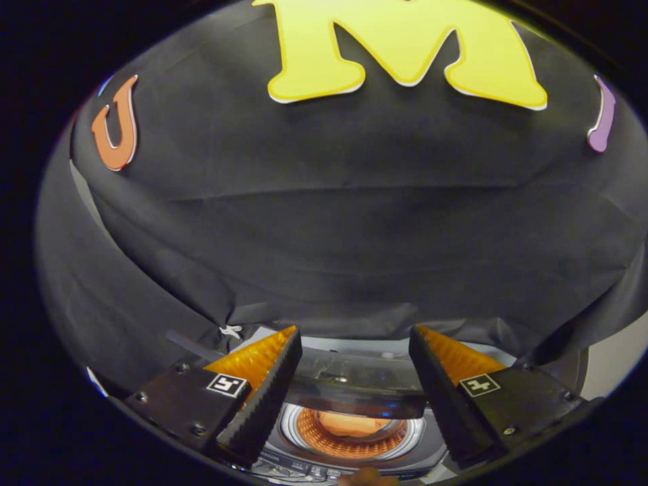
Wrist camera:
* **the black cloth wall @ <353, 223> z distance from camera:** 42.2 centimeters
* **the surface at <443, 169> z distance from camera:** 28.5 centimeters
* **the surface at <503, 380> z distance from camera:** 4.9 centimeters
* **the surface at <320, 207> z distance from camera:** 40.2 centimeters
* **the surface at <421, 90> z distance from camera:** 18.6 centimeters
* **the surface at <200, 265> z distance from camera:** 72.4 centimeters
